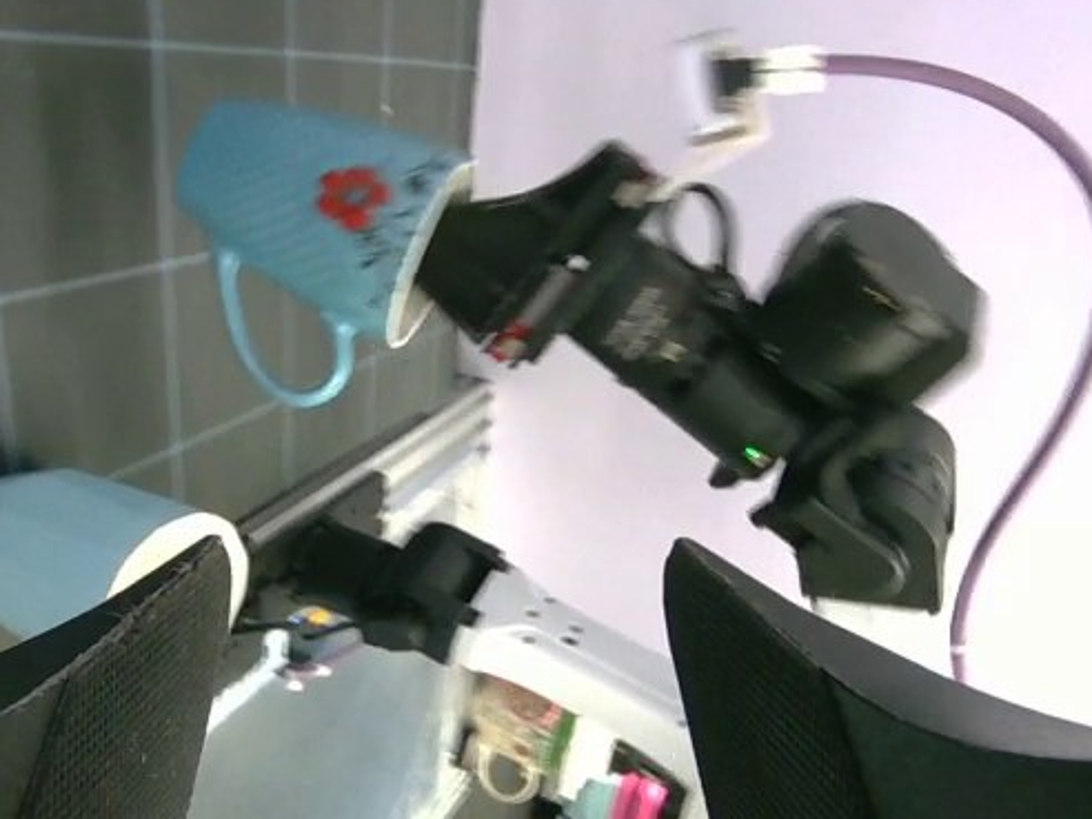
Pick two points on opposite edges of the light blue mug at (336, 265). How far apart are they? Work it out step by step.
Actual span: about 9.9 cm
Opposite edges: (194, 216), (425, 296)
Apparent span = sqrt((425 - 194)^2 + (296 - 216)^2) = 244 px
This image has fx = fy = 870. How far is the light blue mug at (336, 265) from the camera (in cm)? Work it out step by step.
Distance from the camera = focal length * actual span / apparent span = 870 * 9.9 / 244 = 35.3 cm
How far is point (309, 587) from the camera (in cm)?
62.8
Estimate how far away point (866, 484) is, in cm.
35.3
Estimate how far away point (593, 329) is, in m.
0.362
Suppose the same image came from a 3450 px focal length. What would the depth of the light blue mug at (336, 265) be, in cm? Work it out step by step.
Distance from the camera = focal length * actual span / apparent span = 3450 * 9.9 / 244 = 140.0 cm
